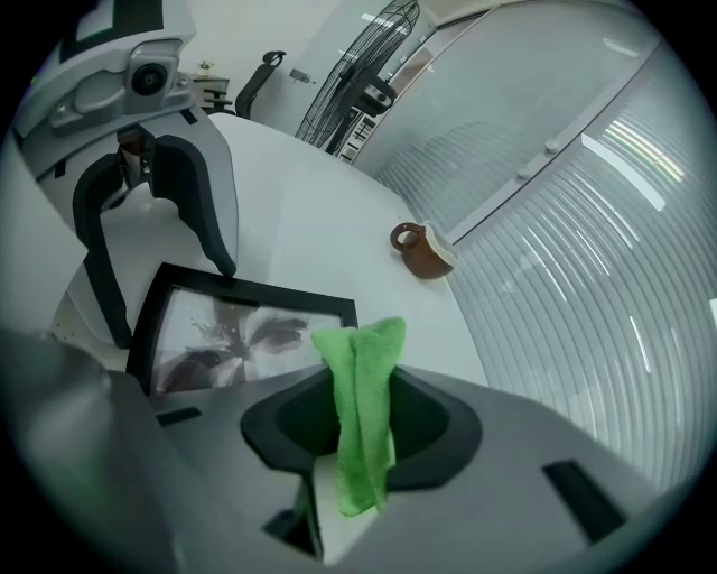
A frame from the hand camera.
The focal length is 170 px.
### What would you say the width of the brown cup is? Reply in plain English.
Just about 6.9 cm.

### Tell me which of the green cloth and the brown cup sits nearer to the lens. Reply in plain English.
the green cloth

